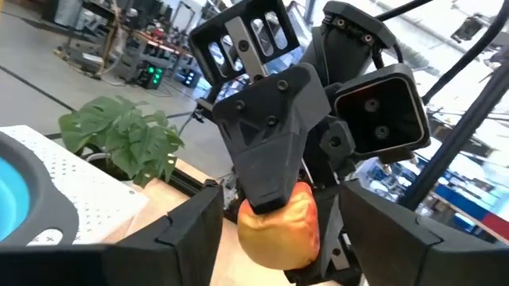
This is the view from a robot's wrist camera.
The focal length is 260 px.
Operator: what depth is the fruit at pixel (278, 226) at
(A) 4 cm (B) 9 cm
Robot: B
